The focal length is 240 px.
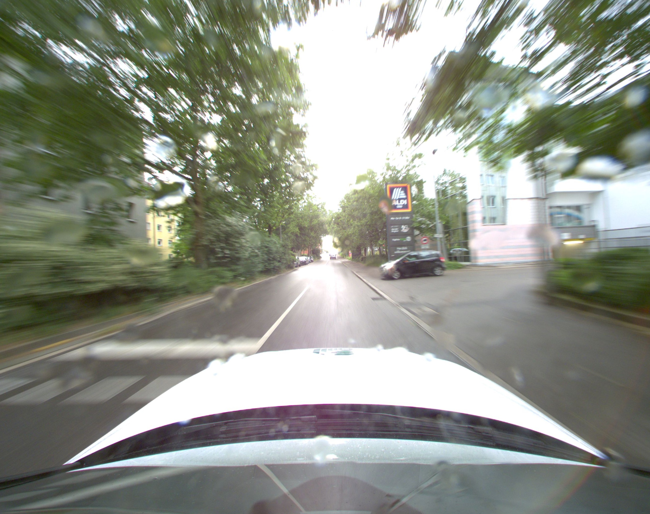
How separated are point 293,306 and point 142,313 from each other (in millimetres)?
4029

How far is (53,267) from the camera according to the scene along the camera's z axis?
15.4 feet

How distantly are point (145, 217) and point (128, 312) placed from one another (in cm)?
1948

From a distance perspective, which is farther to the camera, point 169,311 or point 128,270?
point 169,311

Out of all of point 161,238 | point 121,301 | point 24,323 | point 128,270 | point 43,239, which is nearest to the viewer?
point 24,323

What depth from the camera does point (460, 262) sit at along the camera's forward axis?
22.0m

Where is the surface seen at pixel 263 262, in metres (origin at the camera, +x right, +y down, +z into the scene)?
(-4.99, 0.54, 18.35)

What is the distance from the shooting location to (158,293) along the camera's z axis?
25.6ft

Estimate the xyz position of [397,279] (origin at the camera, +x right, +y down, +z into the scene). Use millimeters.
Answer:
(3821, 1332, 13778)

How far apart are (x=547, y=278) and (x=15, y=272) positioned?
1087 centimetres

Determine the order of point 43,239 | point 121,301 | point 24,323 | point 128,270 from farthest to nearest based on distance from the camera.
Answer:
point 121,301, point 128,270, point 43,239, point 24,323

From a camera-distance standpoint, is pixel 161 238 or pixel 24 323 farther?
pixel 161 238

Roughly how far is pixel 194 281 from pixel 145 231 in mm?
16639

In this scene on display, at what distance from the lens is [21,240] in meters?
4.49

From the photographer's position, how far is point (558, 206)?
25.7 meters

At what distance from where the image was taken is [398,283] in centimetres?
1206

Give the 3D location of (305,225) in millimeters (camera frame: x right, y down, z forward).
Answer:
(-5900, -7473, 60106)

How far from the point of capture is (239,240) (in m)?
15.5

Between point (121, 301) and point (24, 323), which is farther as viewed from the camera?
point (121, 301)

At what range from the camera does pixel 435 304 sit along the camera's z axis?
6974 millimetres

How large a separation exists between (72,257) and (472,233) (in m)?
23.3

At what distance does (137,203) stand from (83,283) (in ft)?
64.6

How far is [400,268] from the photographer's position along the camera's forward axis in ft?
46.3
